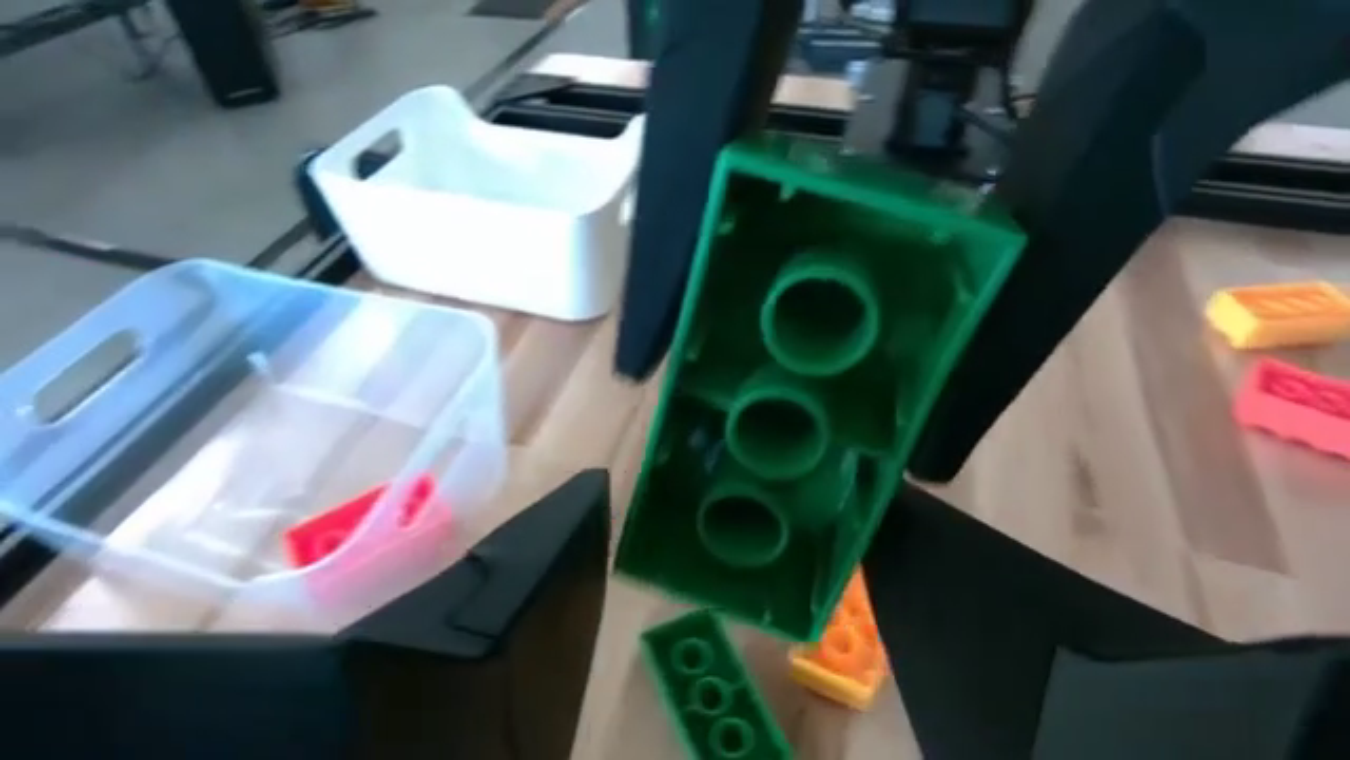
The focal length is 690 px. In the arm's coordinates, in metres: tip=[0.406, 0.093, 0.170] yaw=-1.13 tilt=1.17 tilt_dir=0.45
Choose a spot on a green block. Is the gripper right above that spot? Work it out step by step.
Green block: at (827, 298)
Where the gripper would land: (742, 505)
Offset right in the picture ≈ 0.009 m
Offset up in the picture ≈ 0.000 m
Picture right, in the arm's axes = (cos(yaw), sin(yaw)) = (cos(-1.13), sin(-1.13)) = (0.427, -0.904)
Picture up, in the arm's axes = (-sin(yaw), cos(yaw)) = (0.904, 0.427)
Move = offset right × picture right + offset up × picture up = 0.009 × (0.427, -0.904) + 0.000 × (0.904, 0.427) = (0.004, -0.008) m
New position = tip + move = (0.406, 0.093) + (0.004, -0.008) = (0.410, 0.085) m
Distance to move = √(0.004² + (-0.008)²) = 0.009 m
Lined up (within 0.02 m)? 0.009 < 0.02, so yes
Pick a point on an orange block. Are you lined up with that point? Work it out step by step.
Orange block: at (1262, 315)
Where the gripper would land: (742, 505)
Offset right in the picture ≈ 0.314 m
Offset up in the picture ≈ 0.241 m
Picture right, in the arm's axes = (cos(yaw), sin(yaw)) = (cos(-1.13), sin(-1.13)) = (0.427, -0.904)
Picture up, in the arm's axes = (-sin(yaw), cos(yaw)) = (0.904, 0.427)
Move = offset right × picture right + offset up × picture up = 0.314 × (0.427, -0.904) + 0.241 × (0.904, 0.427) = (0.352, -0.181) m
New position = tip + move = (0.406, 0.093) + (0.352, -0.181) = (0.758, -0.088) m
Distance to move = √(0.352² + (-0.181)²) = 0.396 m
Lined up (within 0.02 m)? 0.396 ≥ 0.02, so no
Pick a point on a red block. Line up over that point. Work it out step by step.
Red block: at (1291, 404)
Where the gripper would land: (742, 505)
Offset right in the picture ≈ 0.288 m
Offset up in the picture ≈ 0.174 m
Picture right, in the arm's axes = (cos(yaw), sin(yaw)) = (cos(-1.13), sin(-1.13)) = (0.427, -0.904)
Picture up, in the arm's axes = (-sin(yaw), cos(yaw)) = (0.904, 0.427)
Move = offset right × picture right + offset up × picture up = 0.288 × (0.427, -0.904) + 0.174 × (0.904, 0.427) = (0.280, -0.186) m
New position = tip + move = (0.406, 0.093) + (0.280, -0.186) = (0.686, -0.093) m
Distance to move = √(0.280² + (-0.186)²) = 0.336 m
Lined up already (within 0.02 m)? 0.336 ≥ 0.02, so no
